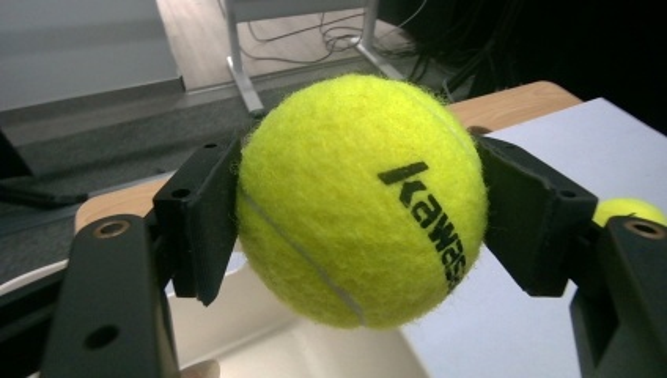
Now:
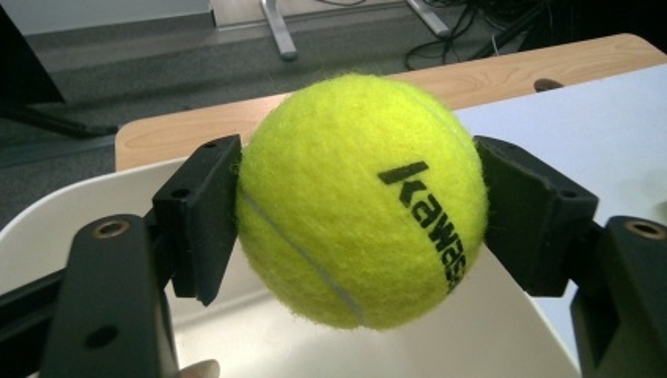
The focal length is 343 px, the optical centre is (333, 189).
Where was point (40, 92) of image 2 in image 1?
[7, 167]
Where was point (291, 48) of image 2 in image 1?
[259, 105]
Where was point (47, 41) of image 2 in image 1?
[18, 116]
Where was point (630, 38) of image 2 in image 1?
[545, 85]
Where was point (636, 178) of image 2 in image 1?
hidden
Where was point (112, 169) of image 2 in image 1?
hidden
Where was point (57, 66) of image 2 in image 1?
[26, 140]
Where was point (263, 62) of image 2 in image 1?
[232, 120]
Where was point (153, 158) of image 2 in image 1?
hidden
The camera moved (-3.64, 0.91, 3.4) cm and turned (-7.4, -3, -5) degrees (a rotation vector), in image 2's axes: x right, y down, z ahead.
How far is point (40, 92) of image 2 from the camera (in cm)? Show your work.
Match in image 1: (7, 167)
Lens distortion: small
With the camera's turn undone = (7, 167) rotated by (7.4, 3, 5) degrees = (38, 97)
Parallax in y = 97 - 92 = 5 px, too small to triangulate
Depth ≈ 106.6 cm
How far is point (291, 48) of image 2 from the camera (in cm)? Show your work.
Match in image 1: (259, 105)
Lens distortion: small
With the camera's turn undone = (259, 105) rotated by (7.4, 3, 5) degrees = (285, 52)
Parallax in x = 285 - 291 = -6 px, too small to triangulate
Depth ≈ 148.4 cm
